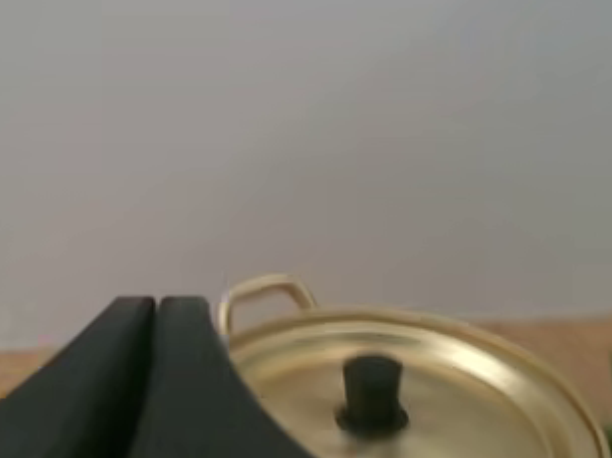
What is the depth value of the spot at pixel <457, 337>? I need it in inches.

around 14.6 in

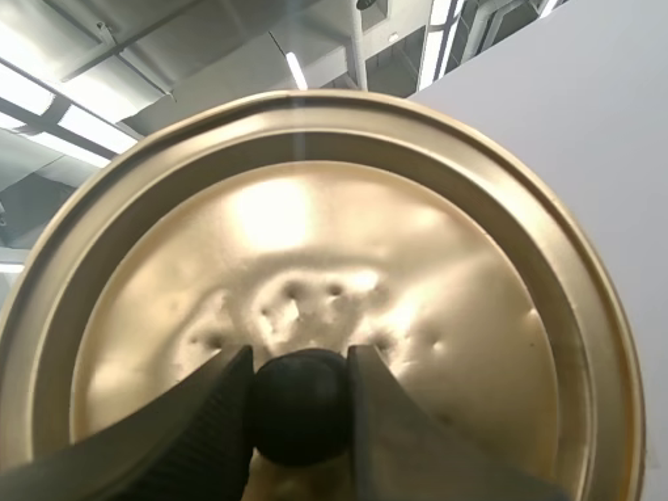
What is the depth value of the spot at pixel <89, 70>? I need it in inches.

around 83.8 in

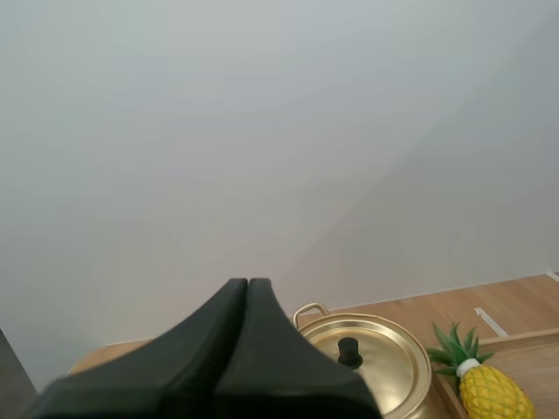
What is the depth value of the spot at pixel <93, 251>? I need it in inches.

around 21.1 in

